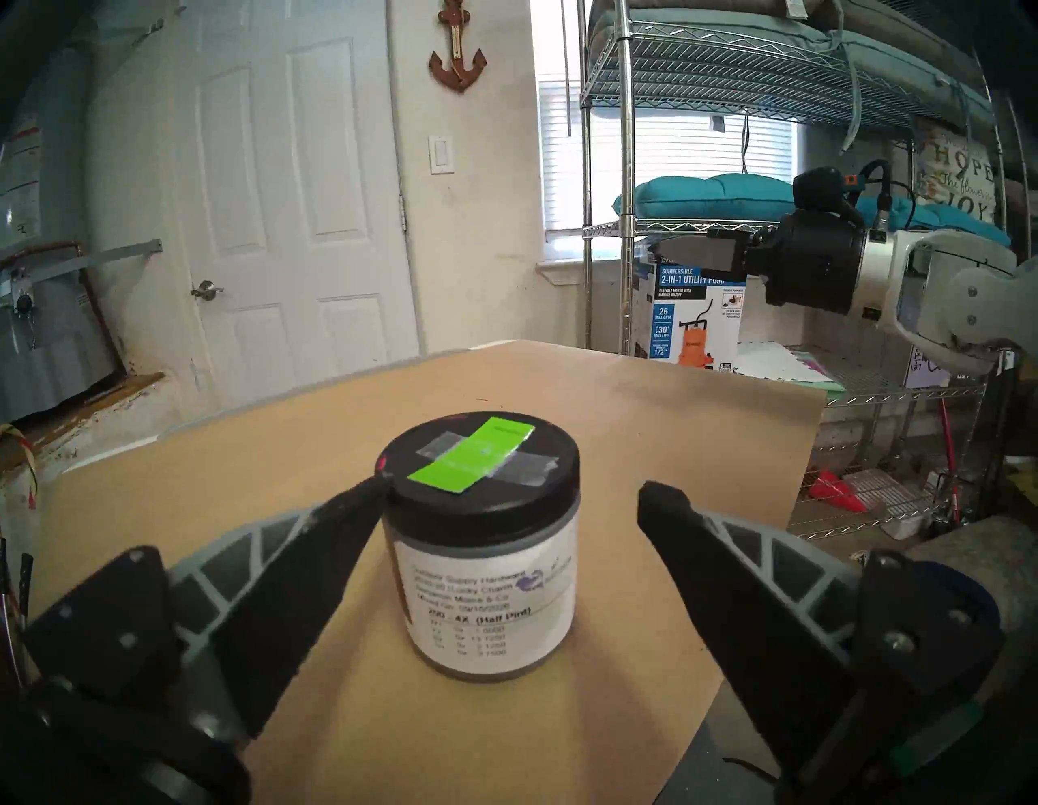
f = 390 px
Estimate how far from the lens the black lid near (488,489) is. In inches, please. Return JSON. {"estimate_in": 5}
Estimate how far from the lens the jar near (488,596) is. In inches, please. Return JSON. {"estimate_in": 5}
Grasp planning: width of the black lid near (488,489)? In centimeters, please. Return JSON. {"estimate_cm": 6}
